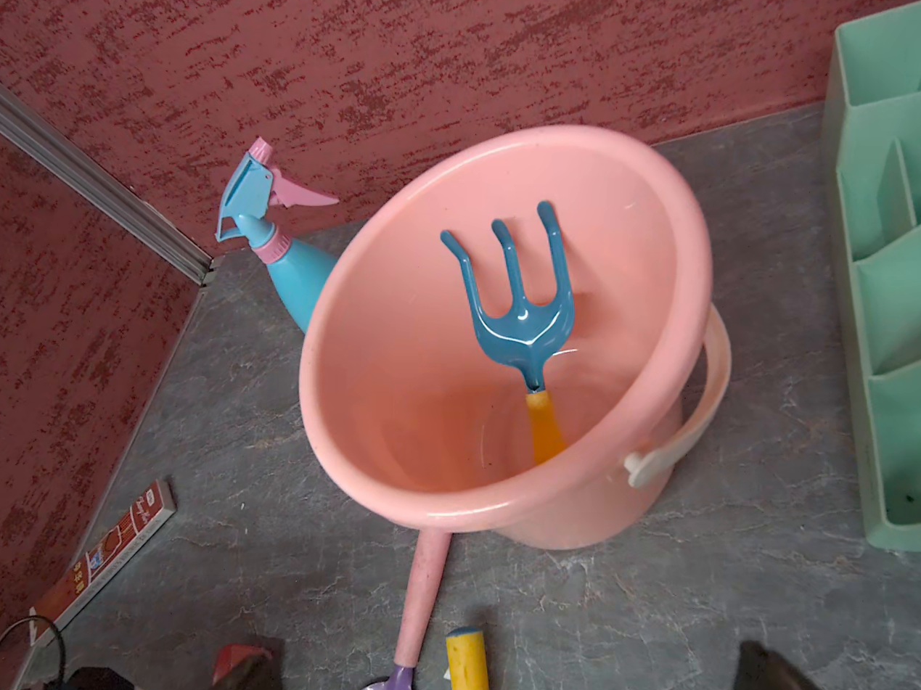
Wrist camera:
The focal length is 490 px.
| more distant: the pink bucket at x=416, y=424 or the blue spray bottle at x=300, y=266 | blue spray bottle |
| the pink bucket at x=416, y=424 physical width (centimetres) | 22.7 |
